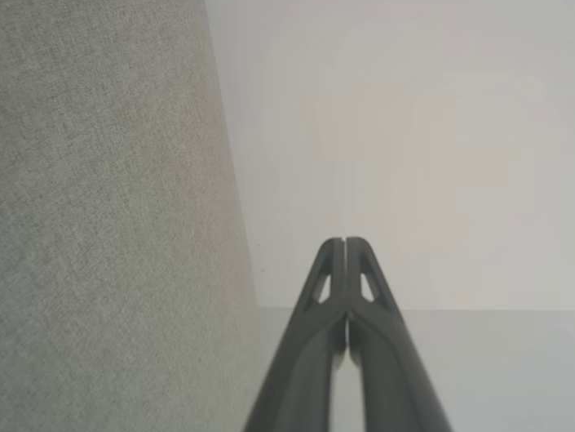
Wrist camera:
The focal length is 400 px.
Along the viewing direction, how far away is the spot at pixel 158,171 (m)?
The depth is 0.29 m.

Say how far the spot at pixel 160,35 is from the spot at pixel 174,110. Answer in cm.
Best guess: 5 cm.

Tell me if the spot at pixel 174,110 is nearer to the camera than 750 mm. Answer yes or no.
Yes

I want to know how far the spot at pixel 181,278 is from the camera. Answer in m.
Close to 0.32 m.

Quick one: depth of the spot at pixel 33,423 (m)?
The camera is 0.19 m from the spot at pixel 33,423.

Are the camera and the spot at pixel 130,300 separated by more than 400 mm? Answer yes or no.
No

